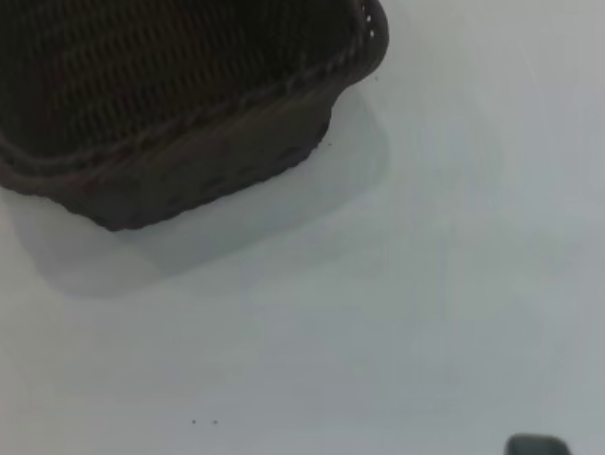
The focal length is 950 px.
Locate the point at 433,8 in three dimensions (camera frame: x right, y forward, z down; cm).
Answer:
(8.4, 61.1, -14.0)

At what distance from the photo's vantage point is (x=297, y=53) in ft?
1.706

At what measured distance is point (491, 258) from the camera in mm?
507

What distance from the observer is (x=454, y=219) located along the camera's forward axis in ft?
1.709

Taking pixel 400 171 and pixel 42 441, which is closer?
pixel 42 441

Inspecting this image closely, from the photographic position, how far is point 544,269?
1.653ft

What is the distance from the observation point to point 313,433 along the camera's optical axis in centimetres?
45.1

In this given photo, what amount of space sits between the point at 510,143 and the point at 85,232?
0.245 m

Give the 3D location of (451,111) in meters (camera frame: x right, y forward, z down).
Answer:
(0.088, 0.564, -0.069)

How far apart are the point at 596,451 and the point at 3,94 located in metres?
0.330

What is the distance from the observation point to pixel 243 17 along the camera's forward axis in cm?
56.8

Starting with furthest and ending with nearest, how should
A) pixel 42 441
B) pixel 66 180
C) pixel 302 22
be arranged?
pixel 302 22
pixel 42 441
pixel 66 180

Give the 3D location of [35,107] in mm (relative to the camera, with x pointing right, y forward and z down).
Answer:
(-143, 525, -64)

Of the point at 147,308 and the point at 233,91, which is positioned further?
the point at 233,91

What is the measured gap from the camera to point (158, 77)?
55.1 centimetres

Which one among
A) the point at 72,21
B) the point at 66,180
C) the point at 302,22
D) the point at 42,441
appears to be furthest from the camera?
the point at 72,21

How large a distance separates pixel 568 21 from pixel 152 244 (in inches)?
11.92

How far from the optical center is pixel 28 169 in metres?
0.403

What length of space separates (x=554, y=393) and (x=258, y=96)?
0.205 m

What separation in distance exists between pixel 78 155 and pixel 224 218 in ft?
0.414

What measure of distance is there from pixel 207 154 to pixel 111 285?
0.098 metres

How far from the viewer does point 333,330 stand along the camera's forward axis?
0.481 m
